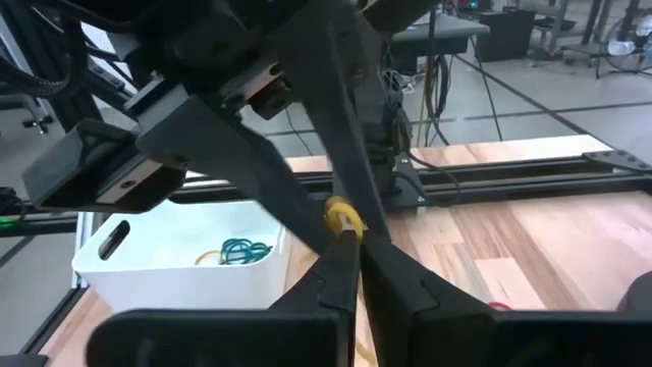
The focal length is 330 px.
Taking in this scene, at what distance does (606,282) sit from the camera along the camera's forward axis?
0.333m

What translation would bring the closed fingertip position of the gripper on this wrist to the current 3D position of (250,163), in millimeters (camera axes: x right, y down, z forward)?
(-38, -26, 6)

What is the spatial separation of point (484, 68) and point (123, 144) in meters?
4.586

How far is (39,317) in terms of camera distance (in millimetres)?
359

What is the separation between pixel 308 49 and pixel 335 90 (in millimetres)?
16

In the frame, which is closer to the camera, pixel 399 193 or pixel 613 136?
pixel 399 193

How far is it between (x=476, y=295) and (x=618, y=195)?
0.958ft

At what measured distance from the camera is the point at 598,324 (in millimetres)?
35

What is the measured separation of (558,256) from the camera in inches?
14.48

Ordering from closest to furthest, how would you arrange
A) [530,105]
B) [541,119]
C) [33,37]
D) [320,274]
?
[320,274], [33,37], [541,119], [530,105]

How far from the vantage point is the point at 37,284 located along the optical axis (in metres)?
0.404

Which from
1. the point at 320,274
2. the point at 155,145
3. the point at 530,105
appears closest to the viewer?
the point at 320,274

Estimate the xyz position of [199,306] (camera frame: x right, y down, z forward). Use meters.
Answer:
(-0.127, 0.118, 0.324)

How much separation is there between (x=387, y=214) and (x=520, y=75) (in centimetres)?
404.1

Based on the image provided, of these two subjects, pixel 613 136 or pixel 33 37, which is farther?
pixel 613 136

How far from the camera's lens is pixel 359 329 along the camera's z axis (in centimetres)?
31.4

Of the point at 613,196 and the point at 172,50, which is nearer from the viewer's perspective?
the point at 172,50

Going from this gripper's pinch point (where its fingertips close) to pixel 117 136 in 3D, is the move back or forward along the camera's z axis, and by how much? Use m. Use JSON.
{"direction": "forward", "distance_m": 0.022}

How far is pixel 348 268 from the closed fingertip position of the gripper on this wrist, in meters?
0.034

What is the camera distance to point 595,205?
0.436 m

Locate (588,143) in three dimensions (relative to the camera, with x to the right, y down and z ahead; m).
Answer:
(0.452, -0.074, 0.567)

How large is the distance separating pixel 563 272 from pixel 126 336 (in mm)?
422

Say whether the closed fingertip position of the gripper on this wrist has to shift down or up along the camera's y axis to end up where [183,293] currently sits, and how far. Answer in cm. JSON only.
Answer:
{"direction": "down", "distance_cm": 8.3}

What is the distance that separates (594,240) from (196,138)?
0.456 m

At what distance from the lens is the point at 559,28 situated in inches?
154.62

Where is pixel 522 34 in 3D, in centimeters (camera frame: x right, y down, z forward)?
(235.0, -183.5, 395.6)

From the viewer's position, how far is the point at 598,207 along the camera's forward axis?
16.99 inches
